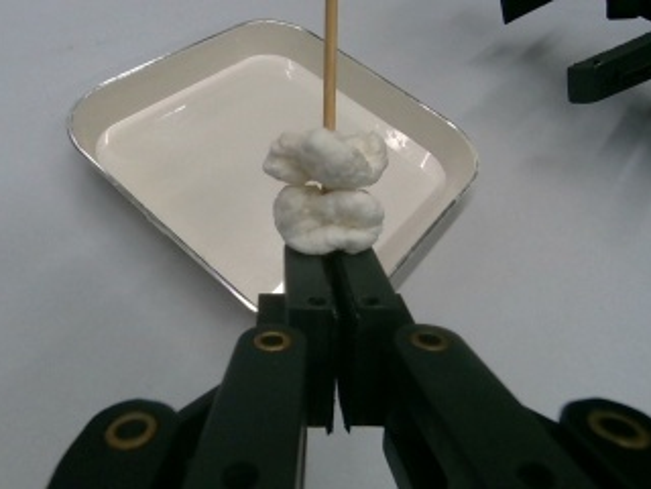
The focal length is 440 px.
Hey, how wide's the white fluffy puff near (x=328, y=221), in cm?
1.3 cm

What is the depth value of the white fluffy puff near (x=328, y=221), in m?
0.098 m

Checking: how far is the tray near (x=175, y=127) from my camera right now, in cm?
21.4 cm

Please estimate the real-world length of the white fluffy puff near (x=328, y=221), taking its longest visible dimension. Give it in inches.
0.9 in

